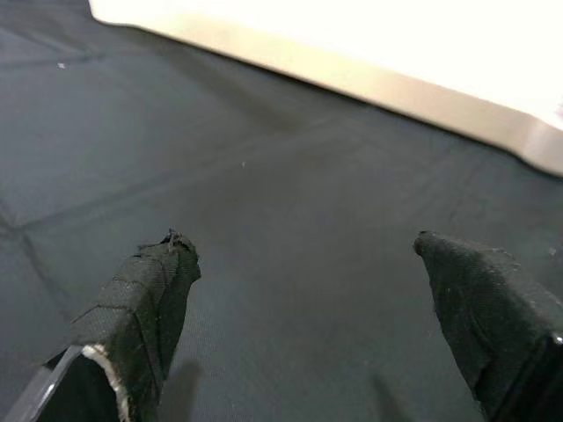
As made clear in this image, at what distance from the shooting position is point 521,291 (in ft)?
0.21

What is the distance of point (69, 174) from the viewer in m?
0.21

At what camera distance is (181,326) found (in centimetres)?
9.2

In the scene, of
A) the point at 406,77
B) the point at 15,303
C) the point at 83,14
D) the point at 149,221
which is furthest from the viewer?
the point at 83,14

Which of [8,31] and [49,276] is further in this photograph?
[8,31]

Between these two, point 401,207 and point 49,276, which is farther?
point 401,207

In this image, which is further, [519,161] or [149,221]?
[519,161]

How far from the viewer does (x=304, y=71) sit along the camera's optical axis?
0.35 meters

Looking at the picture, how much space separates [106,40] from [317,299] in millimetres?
345

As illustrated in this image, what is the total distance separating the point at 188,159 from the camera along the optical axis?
23.7cm

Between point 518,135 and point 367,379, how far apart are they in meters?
0.26

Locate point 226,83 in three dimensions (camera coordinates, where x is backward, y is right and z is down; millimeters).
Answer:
(-332, -54, -118)

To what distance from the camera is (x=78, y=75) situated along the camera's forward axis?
29.4 cm

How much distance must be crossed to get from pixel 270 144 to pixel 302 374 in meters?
0.17

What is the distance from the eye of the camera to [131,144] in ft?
0.78

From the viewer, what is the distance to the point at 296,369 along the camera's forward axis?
0.15 meters

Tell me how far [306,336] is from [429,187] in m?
0.16

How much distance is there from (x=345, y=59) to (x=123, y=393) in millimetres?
326

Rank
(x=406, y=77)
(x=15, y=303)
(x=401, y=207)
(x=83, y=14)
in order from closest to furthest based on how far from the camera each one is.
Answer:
(x=15, y=303)
(x=401, y=207)
(x=406, y=77)
(x=83, y=14)

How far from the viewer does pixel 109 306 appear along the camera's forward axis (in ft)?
0.21

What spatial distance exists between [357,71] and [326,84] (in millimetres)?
33

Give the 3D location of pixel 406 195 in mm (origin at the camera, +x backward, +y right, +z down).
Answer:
(-248, 85, -10)

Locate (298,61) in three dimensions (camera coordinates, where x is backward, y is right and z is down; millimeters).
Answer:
(-344, 14, -143)
